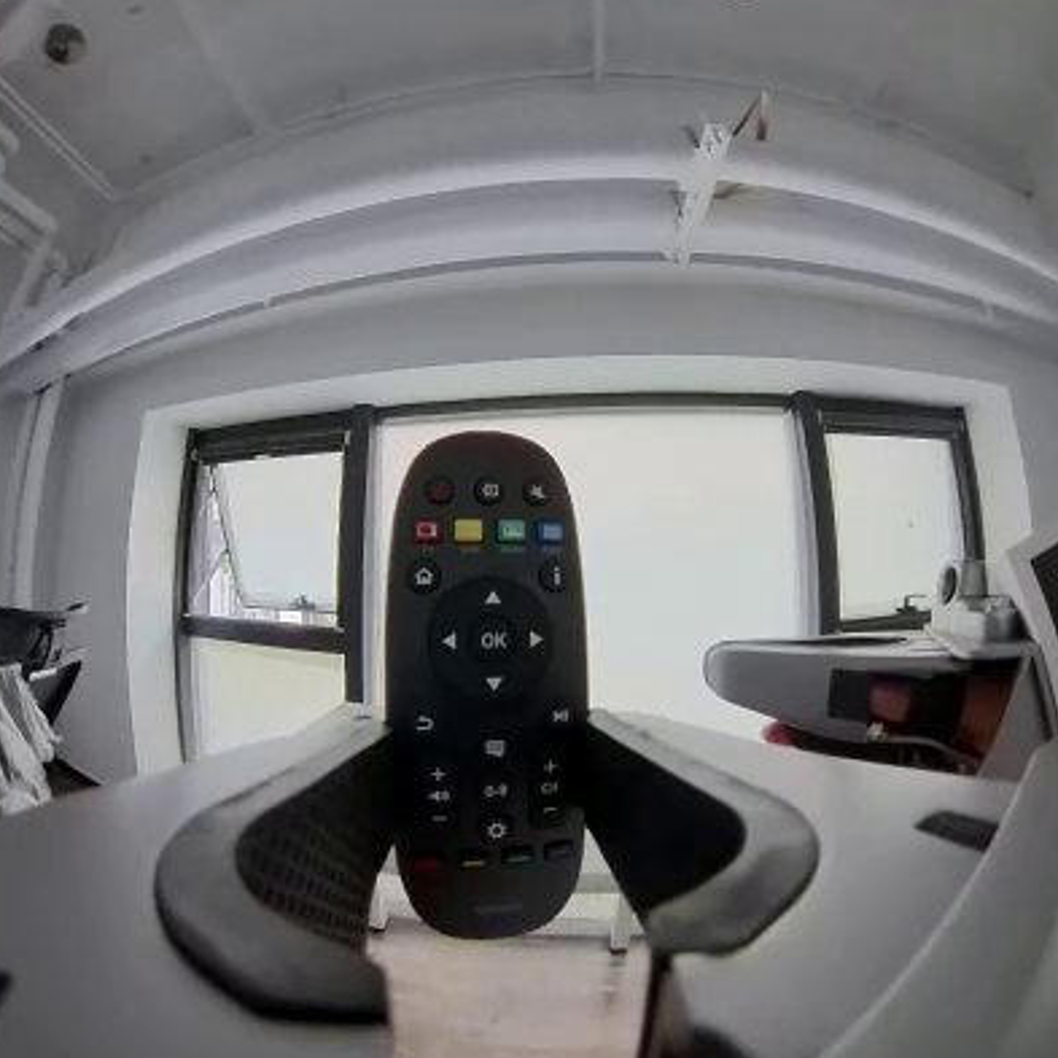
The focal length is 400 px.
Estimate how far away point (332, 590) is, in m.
1.65
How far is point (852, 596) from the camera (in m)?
1.18
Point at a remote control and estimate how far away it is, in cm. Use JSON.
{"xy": [483, 620], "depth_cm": 9.8}
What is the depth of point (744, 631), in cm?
125.7
